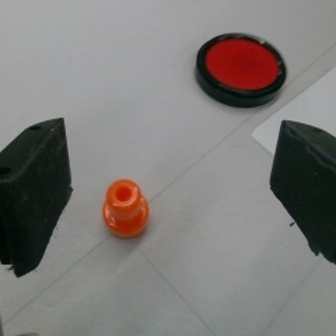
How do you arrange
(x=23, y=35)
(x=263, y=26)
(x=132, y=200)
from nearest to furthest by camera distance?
(x=132, y=200) < (x=23, y=35) < (x=263, y=26)

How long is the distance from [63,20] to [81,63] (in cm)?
5.7

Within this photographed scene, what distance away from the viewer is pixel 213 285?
0.543 feet

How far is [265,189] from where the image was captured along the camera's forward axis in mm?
195

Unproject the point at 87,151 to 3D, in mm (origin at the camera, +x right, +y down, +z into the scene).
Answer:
(-53, -11, 199)

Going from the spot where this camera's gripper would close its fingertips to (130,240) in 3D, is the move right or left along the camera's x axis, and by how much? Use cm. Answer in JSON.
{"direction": "left", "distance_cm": 2.0}

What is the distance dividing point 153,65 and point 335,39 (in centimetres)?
16.3

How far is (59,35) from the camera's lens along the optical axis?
0.250 m

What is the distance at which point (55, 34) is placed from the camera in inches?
9.86

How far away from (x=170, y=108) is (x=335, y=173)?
5.97 inches

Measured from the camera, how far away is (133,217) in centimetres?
15.9

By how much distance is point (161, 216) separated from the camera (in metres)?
0.181

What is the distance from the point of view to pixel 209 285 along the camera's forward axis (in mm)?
165

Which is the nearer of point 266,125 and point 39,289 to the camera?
point 39,289

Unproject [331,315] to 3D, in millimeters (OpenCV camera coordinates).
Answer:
(85, 78, 163)

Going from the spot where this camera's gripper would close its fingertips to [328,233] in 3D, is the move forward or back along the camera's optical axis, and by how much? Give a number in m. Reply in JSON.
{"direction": "back", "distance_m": 0.021}

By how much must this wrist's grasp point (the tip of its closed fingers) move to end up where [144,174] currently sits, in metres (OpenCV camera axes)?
(-0.014, 0.009, 0.086)

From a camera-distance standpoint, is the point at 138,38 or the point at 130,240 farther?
the point at 138,38

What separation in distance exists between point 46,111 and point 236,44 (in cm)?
15.4

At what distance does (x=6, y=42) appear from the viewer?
241 millimetres

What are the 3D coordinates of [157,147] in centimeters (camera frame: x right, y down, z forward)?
(-0.7, -1.4, 20.4)

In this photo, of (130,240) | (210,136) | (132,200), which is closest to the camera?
(132,200)

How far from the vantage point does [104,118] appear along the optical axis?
0.697ft

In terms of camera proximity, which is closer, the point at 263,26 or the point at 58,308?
the point at 58,308

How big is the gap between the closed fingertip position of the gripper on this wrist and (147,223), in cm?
8.1

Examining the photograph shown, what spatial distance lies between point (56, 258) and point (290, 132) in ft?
0.442

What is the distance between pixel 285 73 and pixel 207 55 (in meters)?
0.059
